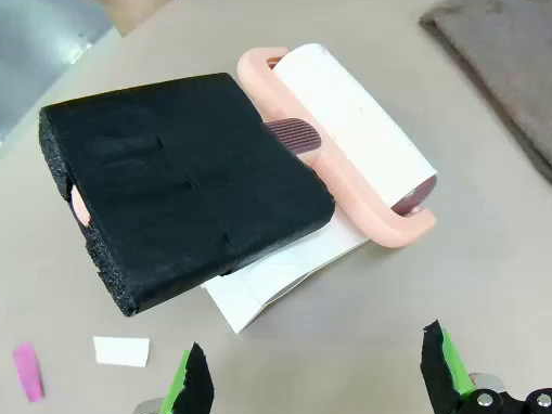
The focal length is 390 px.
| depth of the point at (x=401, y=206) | 18 centimetres |
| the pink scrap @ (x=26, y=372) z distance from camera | 26 centimetres |
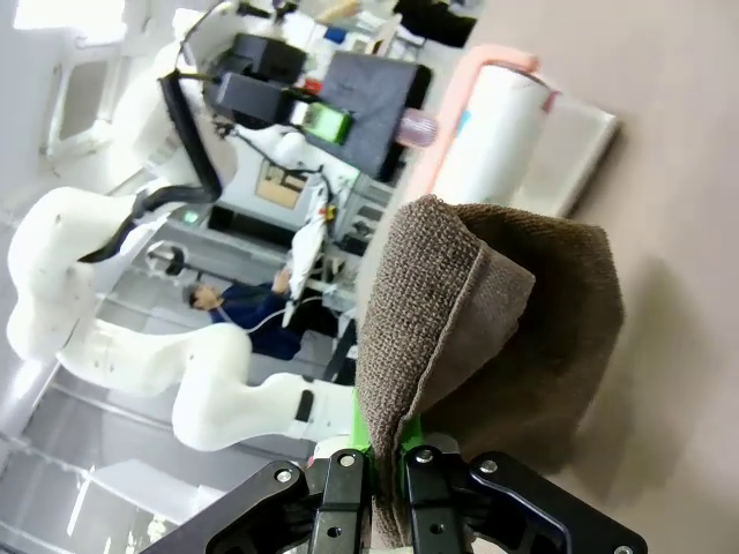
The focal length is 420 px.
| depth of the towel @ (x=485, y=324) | 12 centimetres |
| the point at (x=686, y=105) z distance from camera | 17 centimetres |
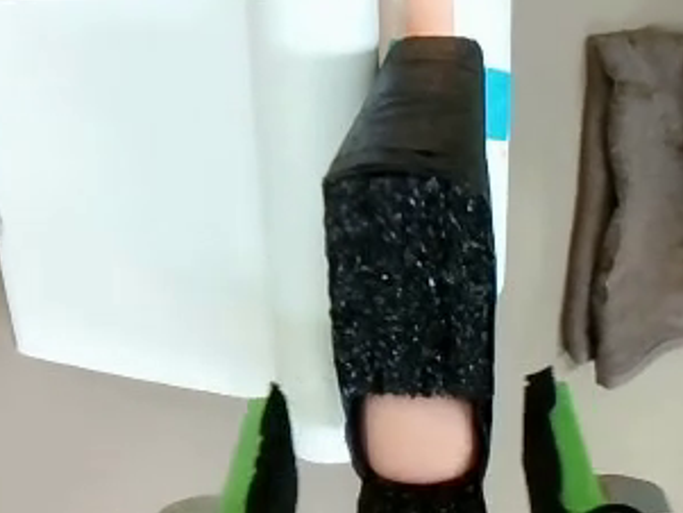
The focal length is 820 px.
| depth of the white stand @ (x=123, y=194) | 19 centimetres |
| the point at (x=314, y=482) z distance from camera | 32 centimetres |
